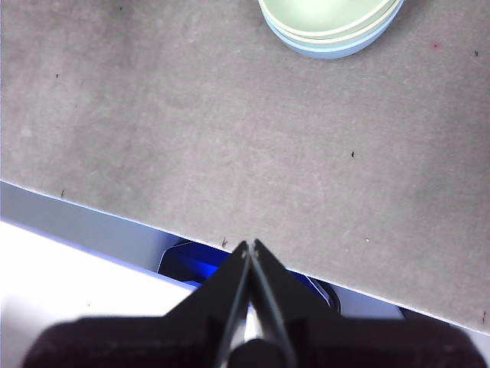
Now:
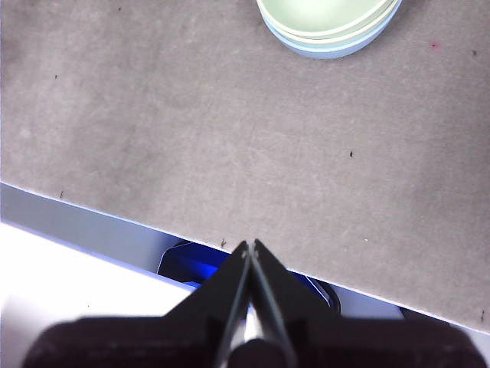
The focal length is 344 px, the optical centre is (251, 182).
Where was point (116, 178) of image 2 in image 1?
[117, 177]
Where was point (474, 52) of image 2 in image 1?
[475, 53]
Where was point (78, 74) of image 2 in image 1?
[79, 73]
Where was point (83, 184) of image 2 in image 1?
[83, 183]
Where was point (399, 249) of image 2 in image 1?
[400, 249]
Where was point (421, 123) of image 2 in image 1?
[423, 124]
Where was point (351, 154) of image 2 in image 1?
[352, 154]
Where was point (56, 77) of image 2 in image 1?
[57, 76]
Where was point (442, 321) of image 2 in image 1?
[442, 322]
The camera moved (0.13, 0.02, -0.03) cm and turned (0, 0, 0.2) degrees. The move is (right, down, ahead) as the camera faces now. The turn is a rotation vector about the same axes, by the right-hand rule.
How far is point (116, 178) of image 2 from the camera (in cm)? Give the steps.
Match in image 1: (117, 177)
Lens distortion: small
Corrected for the turn = (117, 177) rotated by (0, 0, -0.2) degrees = (117, 177)
Shift in x = 117 − 116 = 1 px, too small to triangulate
Depth ≈ 41.6 cm
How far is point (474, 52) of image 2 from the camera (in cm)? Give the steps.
Match in image 1: (475, 53)
Lens distortion: small
Corrected for the turn = (475, 53) rotated by (0, 0, -0.2) degrees = (475, 52)
Shift in x = 475 − 474 = 1 px, too small to triangulate
Depth ≈ 33.4 cm
